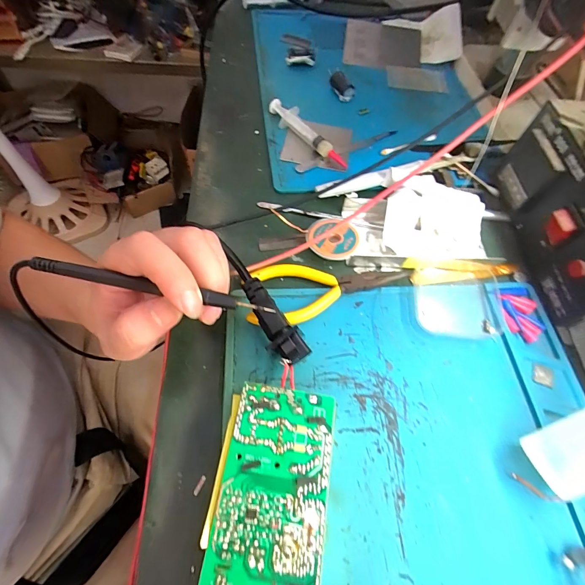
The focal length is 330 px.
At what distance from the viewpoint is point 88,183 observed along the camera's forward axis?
114.1cm

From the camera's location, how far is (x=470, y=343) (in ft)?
0.804

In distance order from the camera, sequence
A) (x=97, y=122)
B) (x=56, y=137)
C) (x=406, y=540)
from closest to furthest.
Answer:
(x=406, y=540) → (x=56, y=137) → (x=97, y=122)

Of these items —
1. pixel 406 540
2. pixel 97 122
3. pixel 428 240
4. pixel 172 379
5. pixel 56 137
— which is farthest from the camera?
pixel 97 122

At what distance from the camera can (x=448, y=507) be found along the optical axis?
0.641ft

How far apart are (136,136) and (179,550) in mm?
1473

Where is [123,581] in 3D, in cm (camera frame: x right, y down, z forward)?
(-18.3, 31.3, 35.7)

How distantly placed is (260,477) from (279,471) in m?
0.010

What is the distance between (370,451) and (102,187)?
1.263 m

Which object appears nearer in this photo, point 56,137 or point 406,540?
point 406,540

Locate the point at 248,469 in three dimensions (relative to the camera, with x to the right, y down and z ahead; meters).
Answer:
(-0.024, 0.095, 0.177)

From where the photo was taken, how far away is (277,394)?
0.197 metres

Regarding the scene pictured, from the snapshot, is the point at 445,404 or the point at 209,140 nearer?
the point at 445,404

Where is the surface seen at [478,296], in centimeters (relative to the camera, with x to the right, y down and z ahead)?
(14.9, 0.3, 26.4)

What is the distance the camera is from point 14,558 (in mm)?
273

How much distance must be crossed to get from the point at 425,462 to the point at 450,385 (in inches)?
2.19

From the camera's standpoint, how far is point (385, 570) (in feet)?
0.587

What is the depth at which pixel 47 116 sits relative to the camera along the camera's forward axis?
43.88 inches

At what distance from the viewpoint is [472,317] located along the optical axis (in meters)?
0.254

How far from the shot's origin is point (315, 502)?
0.172m

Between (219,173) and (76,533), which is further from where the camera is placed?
(76,533)

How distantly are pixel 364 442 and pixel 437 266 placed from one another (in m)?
0.151

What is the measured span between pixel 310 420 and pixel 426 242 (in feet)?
0.613
